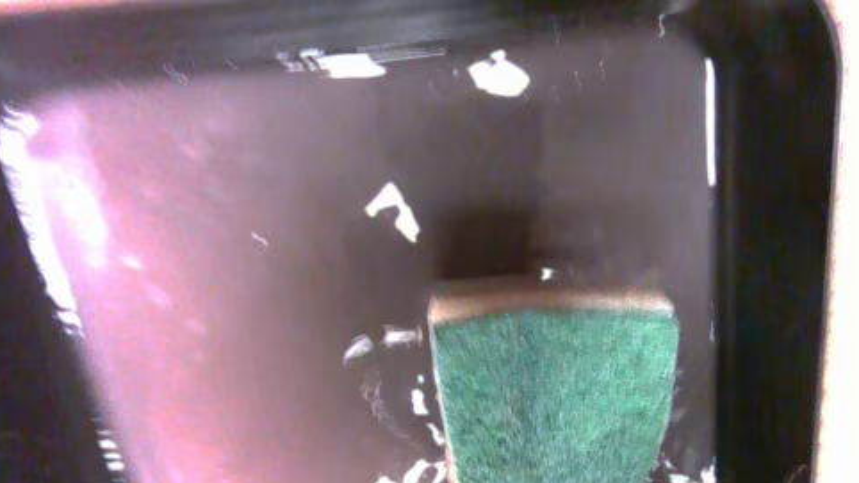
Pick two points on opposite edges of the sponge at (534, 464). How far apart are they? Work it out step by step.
Actual size ~ 4.7 cm
Edge pixels: (449, 464), (654, 464)
Apparent size = 654 - 449 = 205 px
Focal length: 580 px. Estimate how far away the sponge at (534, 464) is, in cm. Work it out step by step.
Distance = focal length * actual size / apparent size = 580 * 4.7 / 205 = 13.3 cm
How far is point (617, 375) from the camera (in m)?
0.124
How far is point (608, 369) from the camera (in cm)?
12.3
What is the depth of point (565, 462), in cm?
12.9
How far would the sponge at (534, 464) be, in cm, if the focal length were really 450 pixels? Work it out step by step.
Distance = focal length * actual size / apparent size = 450 * 4.7 / 205 = 10.3 cm
